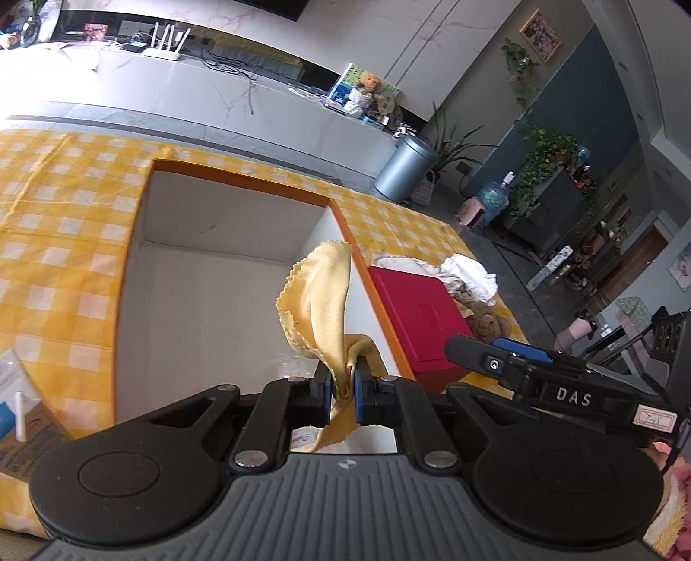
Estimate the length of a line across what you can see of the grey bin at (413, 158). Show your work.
Physical size: about 23.0 cm
Edge pixels: (390, 157), (420, 181)
Size in the image = sqrt((420 - 390)^2 + (181 - 157)^2) = 38 px
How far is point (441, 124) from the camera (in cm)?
211.5
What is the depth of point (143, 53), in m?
1.000
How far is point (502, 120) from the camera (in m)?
2.182
